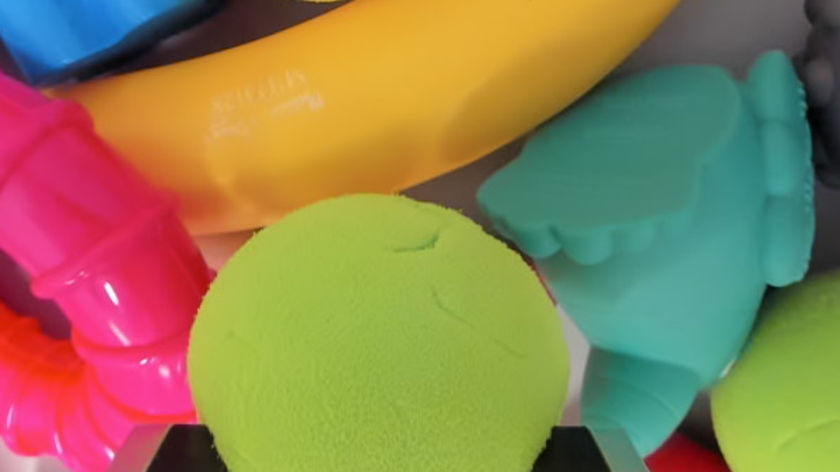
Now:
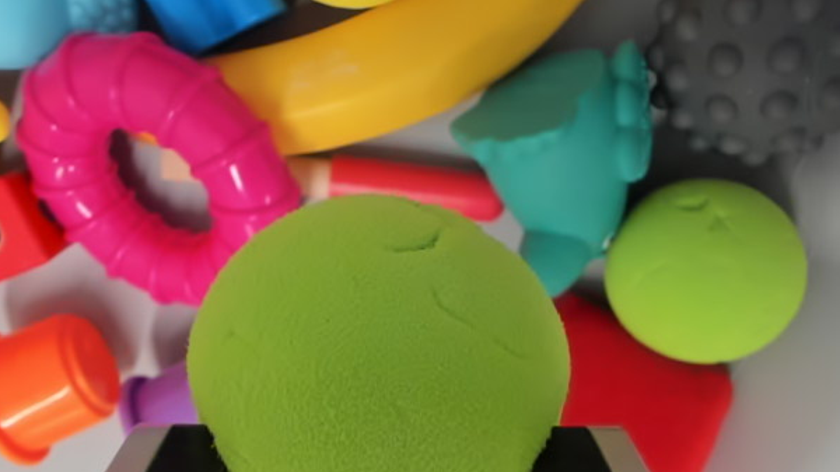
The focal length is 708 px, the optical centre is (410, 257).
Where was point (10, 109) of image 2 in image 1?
out of view
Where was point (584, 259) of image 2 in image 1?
[691, 399]
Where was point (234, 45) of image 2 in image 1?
[139, 60]
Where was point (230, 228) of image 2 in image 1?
[108, 373]
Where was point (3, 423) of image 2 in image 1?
out of view
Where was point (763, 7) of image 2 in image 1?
out of view
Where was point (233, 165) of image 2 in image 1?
[103, 274]
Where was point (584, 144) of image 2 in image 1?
[715, 231]
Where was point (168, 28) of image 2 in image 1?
[6, 36]
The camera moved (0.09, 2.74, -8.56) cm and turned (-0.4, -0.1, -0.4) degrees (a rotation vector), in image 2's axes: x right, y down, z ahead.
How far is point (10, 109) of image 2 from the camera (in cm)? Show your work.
Match in image 1: out of view, so can't triangulate
Estimated depth ≈ 25.0 cm
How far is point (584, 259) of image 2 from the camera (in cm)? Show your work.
Match in image 1: (691, 399)
Lens distortion: small
With the camera's turn undone = (691, 399) rotated by (0.4, 0.1, 0.4) degrees = (691, 396)
Shift in y = 396 - 259 = 137 px
Pixels from centre = 396 - 257 = 139 px
Depth = (focal length × move down - pixels from centre × move ahead) / shift = (708 × 2.74 - 139 × (-8.56)) / 137 = (1939.92 - (-1189.84)) / 137 = 3129.76 / 137 = 22.8 cm
